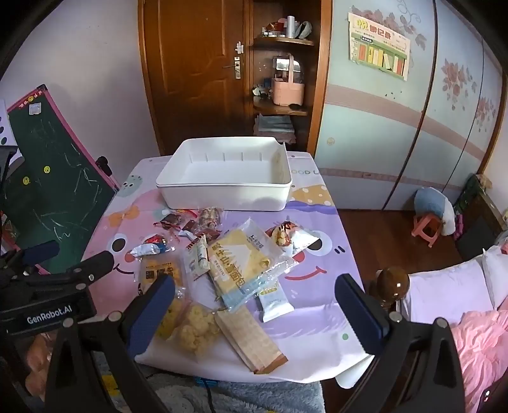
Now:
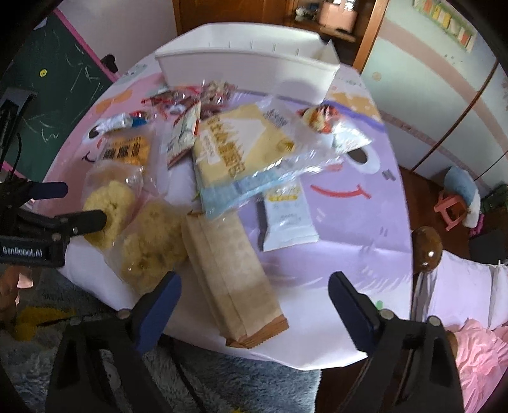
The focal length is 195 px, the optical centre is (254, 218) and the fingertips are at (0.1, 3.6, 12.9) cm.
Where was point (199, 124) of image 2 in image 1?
[208, 250]
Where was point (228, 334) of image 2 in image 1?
[254, 367]
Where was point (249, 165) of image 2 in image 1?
[246, 278]
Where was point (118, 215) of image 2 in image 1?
[173, 316]
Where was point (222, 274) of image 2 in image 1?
[244, 338]
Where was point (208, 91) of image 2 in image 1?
[204, 218]
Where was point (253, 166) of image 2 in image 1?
[248, 278]
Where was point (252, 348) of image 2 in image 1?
[269, 373]
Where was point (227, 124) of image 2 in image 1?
[226, 251]
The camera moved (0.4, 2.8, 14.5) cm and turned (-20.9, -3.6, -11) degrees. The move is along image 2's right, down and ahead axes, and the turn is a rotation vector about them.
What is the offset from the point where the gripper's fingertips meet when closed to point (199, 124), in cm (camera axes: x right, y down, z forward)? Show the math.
Match in image 1: (208, 250)
Lens distortion: too large to triangulate
Estimated depth ≈ 20.7 cm
Right of the camera ≈ -6.6 cm
Down from the camera ≈ -11.3 cm
Offset = (right, down, depth) − fingertips = (-6.6, -11.3, 20.7) − (0.1, 3.6, 12.9) = (-6.7, -14.9, 7.8) cm
Between the fingers? no
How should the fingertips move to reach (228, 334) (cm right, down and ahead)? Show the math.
Match in image 1: (254, 367)
Lens distortion: too large to triangulate
Estimated depth ≈ 13.3 cm
Right of the camera ≈ -2.1 cm
Down from the camera ≈ 9.1 cm
Offset = (right, down, depth) − fingertips = (-2.1, 9.1, 13.3) − (0.1, 3.6, 12.9) = (-2.2, 5.5, 0.4) cm
Between the fingers? no
